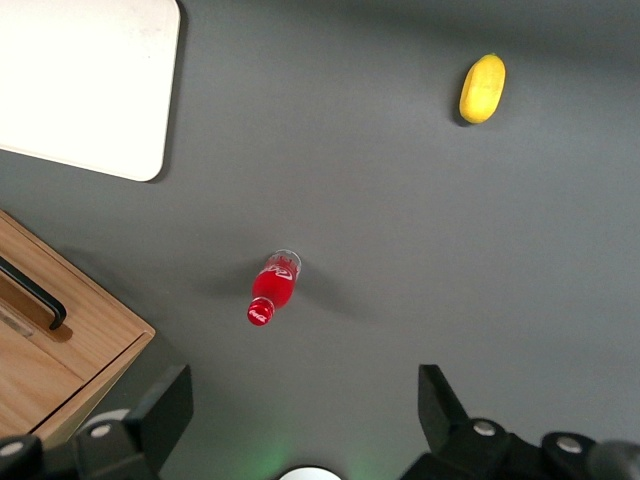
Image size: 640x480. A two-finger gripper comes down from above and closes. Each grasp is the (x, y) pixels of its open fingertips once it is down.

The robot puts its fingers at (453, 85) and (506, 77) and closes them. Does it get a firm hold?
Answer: Yes

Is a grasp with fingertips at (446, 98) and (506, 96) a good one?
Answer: Yes

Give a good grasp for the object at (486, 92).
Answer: [[452, 81], [504, 99]]

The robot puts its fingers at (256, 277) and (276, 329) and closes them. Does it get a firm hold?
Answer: Yes

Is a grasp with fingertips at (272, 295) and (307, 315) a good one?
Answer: No

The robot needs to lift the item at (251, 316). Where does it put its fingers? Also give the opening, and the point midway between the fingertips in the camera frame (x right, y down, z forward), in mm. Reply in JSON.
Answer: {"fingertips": [[245, 296], [282, 312]], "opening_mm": 49, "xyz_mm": [-72, 77, 461]}

